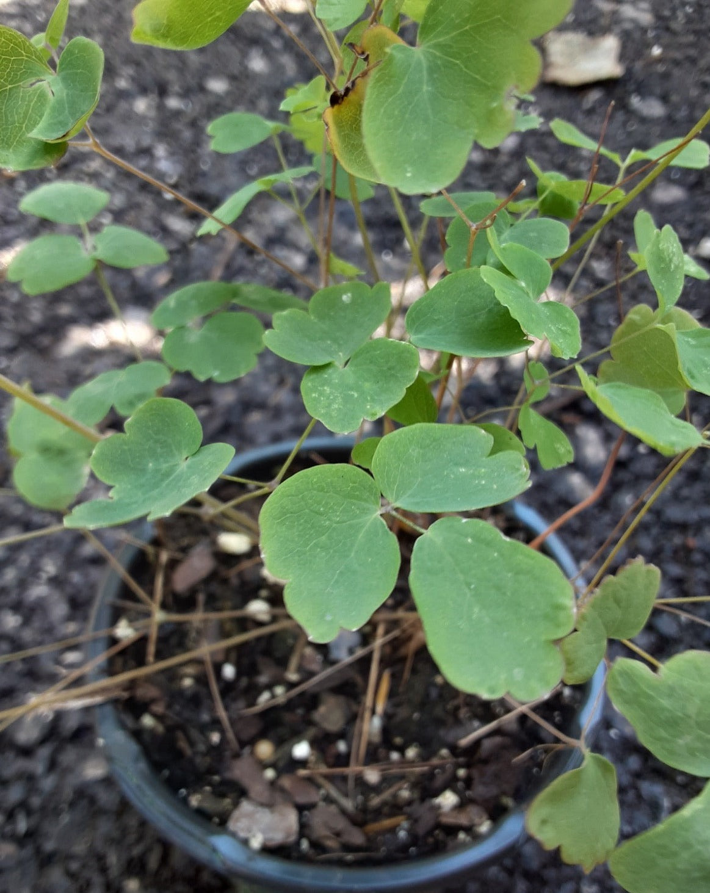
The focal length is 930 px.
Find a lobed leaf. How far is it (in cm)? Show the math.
Pixel: (329, 549)
Edges: (316, 466), (334, 638)
Apparent size = √((334 − 316)² + (638 − 466)²) = 173 px
True size ≈ 3.0 cm
Distance from the camera = focal length × true size ÷ apparent size = 930 × 3.0 ÷ 173 = 16.1 cm
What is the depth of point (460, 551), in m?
0.158
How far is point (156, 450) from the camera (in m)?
0.190
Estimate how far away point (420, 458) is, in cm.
17.0
